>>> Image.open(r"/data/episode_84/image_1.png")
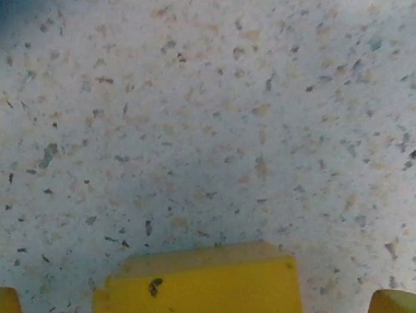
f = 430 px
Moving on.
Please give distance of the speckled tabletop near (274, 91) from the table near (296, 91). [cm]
0.6
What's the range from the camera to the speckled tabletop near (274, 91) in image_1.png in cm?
12.2
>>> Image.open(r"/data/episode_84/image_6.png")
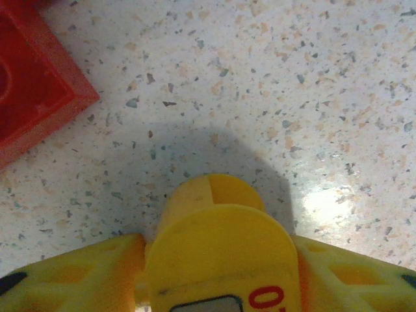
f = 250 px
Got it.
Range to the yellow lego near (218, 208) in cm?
6.0
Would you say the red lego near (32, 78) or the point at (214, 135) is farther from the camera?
point at (214, 135)
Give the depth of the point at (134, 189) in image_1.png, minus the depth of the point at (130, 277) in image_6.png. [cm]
3.7
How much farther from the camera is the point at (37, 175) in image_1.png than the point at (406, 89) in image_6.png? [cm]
2.7
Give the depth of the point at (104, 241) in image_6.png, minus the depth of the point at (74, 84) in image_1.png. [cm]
-3.6
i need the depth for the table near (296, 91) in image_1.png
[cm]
12.2
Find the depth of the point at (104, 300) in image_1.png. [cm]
8.7
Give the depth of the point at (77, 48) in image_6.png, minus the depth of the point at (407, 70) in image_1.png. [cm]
-4.6
